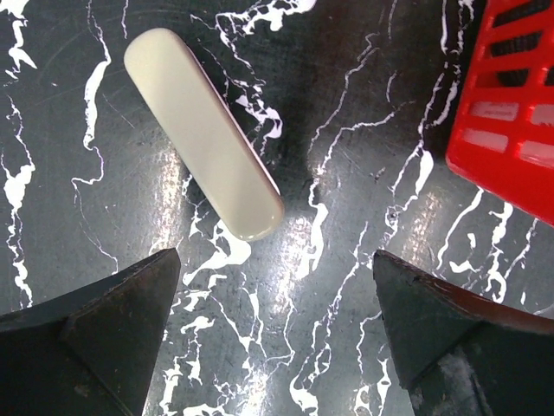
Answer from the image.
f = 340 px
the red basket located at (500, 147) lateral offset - Right by 4.0 inches.
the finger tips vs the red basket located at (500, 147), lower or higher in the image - Lower.
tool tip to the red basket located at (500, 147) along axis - 1.5 inches.
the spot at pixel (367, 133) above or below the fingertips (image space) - Above.
